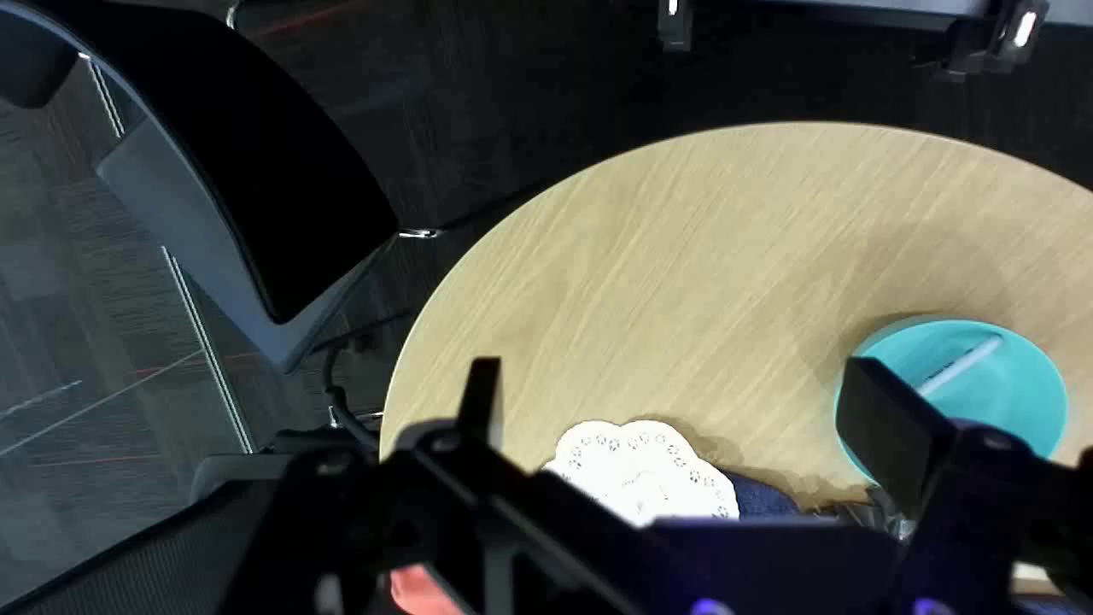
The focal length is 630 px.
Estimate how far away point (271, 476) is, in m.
1.050
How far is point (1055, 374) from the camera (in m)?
0.484
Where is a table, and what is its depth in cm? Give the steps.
Pixel: (683, 248)
Edge pixels: (736, 127), (736, 469)
Size in pixels = 469 - 127 = 342 px
True size ~ 33.7 cm
Distance from the camera = focal length * true size / size in pixels = 630 * 33.7 / 342 = 62.1 cm
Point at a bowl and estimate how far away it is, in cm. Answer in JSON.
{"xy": [1028, 406], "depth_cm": 52.5}
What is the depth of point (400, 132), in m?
1.410
